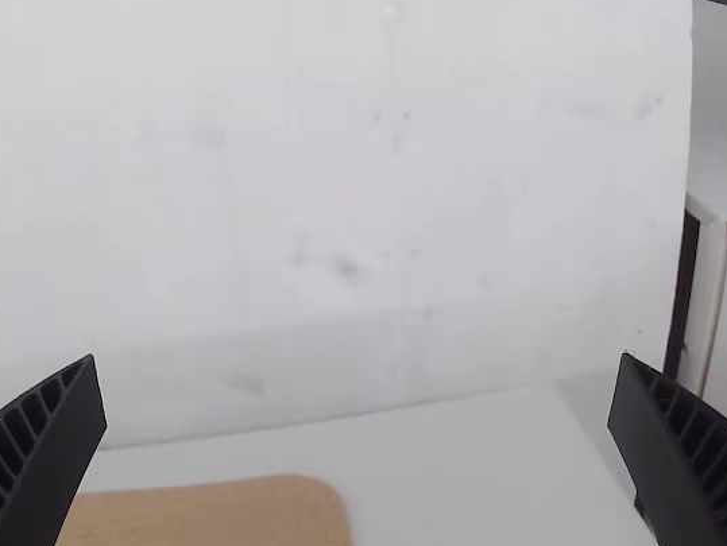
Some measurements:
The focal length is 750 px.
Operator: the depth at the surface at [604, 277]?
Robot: 33.7 inches.
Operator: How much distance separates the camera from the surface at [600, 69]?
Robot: 28.9 inches.
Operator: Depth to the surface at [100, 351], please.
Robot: 31.8 inches.
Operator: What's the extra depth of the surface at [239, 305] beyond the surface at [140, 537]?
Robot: 14.7 inches.
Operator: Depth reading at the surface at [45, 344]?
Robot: 31.3 inches.
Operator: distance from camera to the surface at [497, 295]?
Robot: 33.2 inches.
